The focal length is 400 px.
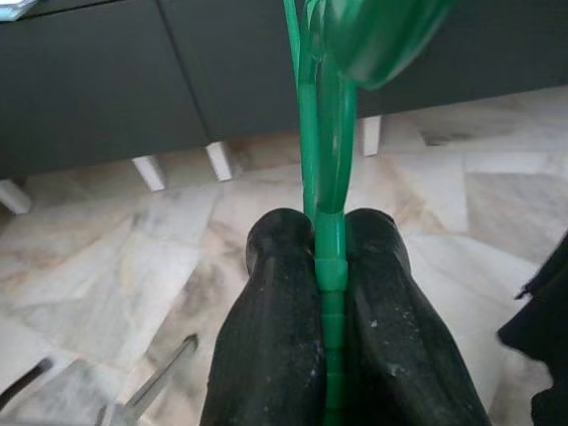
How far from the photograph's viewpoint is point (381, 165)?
102.9 cm

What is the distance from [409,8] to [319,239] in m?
0.042

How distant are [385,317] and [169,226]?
997 millimetres

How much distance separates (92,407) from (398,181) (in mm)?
829

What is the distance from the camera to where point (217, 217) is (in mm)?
1007

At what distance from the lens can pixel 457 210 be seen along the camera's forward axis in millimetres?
922

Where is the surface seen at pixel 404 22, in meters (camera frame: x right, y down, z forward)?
(0.019, -0.031, 0.065)

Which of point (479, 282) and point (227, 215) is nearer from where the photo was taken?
point (479, 282)

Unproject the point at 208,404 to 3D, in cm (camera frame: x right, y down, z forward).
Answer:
(-1.1, 2.9, 6.1)

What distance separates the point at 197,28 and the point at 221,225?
1.544ft

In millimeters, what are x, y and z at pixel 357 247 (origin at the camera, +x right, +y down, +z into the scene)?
(15, 7, 81)

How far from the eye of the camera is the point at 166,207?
1050 millimetres

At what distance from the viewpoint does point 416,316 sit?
6.2 cm

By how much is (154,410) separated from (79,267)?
420 millimetres

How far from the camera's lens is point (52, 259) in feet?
3.303

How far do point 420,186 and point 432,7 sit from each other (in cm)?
96.1

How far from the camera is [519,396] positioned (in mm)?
680

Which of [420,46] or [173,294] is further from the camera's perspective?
[173,294]

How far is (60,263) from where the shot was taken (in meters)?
0.996

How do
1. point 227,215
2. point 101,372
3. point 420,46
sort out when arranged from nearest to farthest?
point 420,46, point 101,372, point 227,215

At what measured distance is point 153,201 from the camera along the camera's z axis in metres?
1.068

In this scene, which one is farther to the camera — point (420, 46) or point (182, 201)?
point (182, 201)

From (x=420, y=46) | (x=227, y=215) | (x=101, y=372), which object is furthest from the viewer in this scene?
(x=227, y=215)
